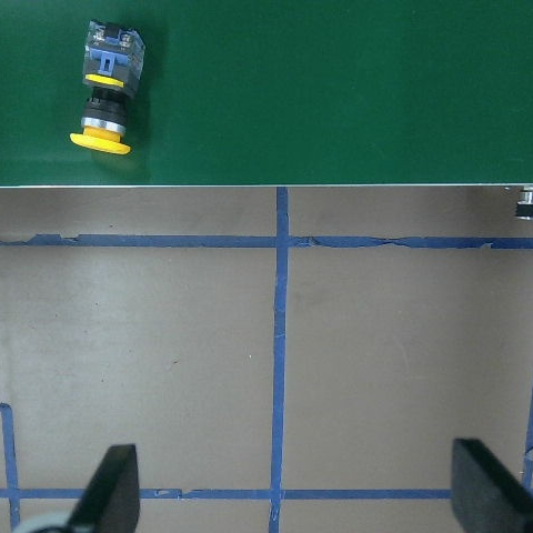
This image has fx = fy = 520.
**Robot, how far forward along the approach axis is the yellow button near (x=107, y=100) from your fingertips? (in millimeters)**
Around 197mm.

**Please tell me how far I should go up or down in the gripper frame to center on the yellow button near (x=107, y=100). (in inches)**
Up 5.8in.

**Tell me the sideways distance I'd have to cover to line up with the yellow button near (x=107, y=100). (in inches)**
Left 4.3in.

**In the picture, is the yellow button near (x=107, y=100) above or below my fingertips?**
Above.

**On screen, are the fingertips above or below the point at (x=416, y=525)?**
Above.

